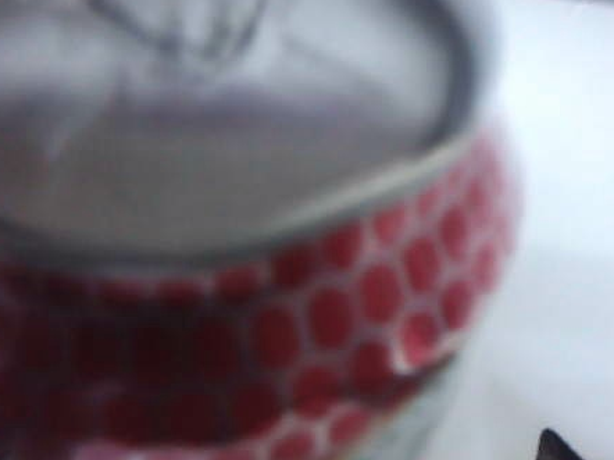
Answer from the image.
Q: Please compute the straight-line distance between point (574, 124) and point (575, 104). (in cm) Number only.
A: 1.1
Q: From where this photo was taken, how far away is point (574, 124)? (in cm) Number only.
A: 21.7
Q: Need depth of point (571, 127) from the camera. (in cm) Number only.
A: 21.6
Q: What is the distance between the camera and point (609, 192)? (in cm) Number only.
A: 20.0
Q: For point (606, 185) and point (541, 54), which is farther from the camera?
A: point (541, 54)
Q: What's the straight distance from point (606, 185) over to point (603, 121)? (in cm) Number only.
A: 3.0
